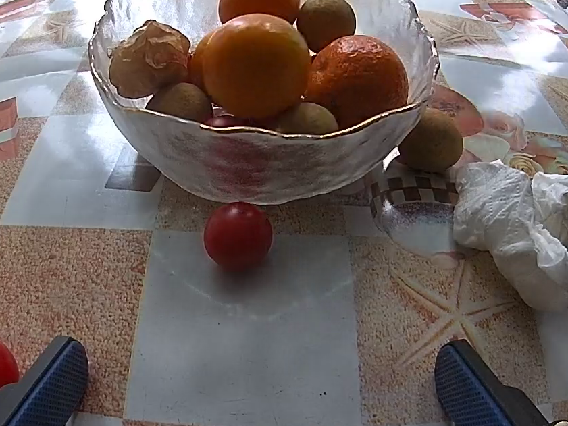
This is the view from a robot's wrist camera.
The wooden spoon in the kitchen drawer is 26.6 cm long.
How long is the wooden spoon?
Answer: The wooden spoon is 26.6 cm long.
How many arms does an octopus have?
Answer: An octopus has eight arms.
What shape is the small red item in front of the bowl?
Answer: It is round, like a ball.
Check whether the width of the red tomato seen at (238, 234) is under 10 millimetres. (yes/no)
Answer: no
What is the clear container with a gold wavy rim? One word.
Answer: Bowl
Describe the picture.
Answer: A gripper reaches over a patterned tablecloth with a glass bowl of fruit, a small red round item and some crumpled white paper.
